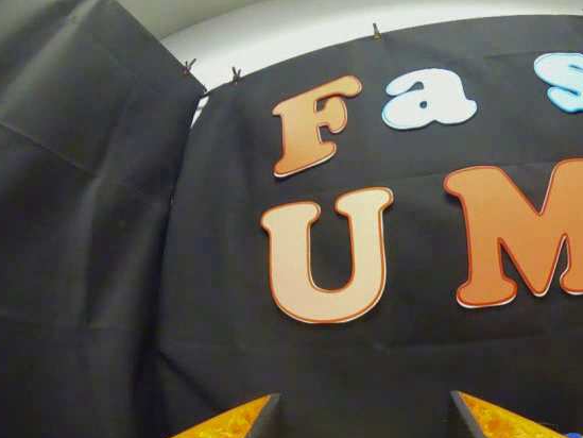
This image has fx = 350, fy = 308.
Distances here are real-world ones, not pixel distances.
<question>What is the Euclidean distance between the spot at pixel <510, 81> and the spot at pixel <579, 177>?</question>
<answer>Roughly 0.386 m.</answer>
<question>What's the depth of the spot at pixel <487, 155> in this frame?</question>
<answer>Roughly 0.645 m.</answer>
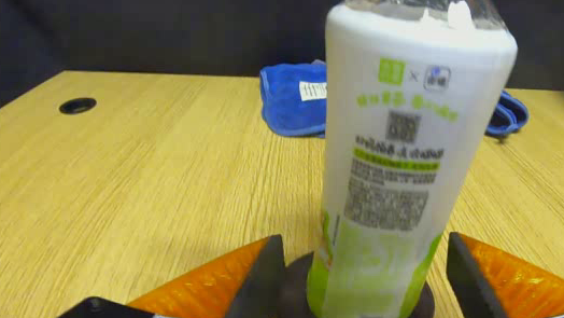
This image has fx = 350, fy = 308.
<question>What is the Euclidean distance between the spot at pixel <457, 119> and the spot at pixel <103, 247>?</question>
<answer>Roughly 0.248 m.</answer>
<question>What's the depth of the spot at pixel <457, 119> in this frame?</question>
<answer>Roughly 0.080 m.</answer>
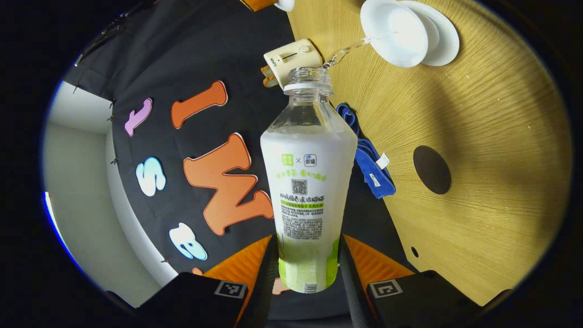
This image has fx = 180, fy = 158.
<question>What is the Euclidean distance between the spot at pixel <297, 177> and the spot at pixel <379, 122>?</question>
<answer>Roughly 0.360 m.</answer>
<question>What's the depth of the spot at pixel <380, 203> in this frame?</question>
<answer>Roughly 0.583 m.</answer>
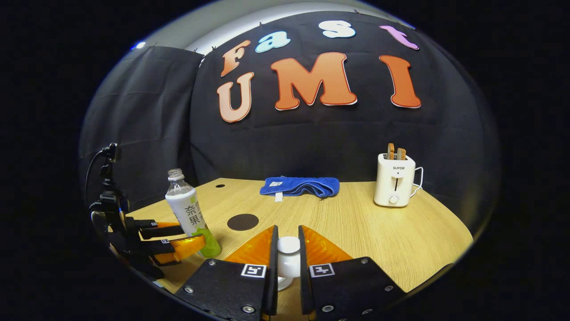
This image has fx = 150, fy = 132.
<question>What is the Euclidean distance between the spot at pixel <234, 214> and the spot at pixel <216, 182>?</question>
<answer>Roughly 0.481 m.</answer>
<question>What's the depth of the spot at pixel <208, 151> in this frame?</question>
<answer>Roughly 0.838 m.</answer>
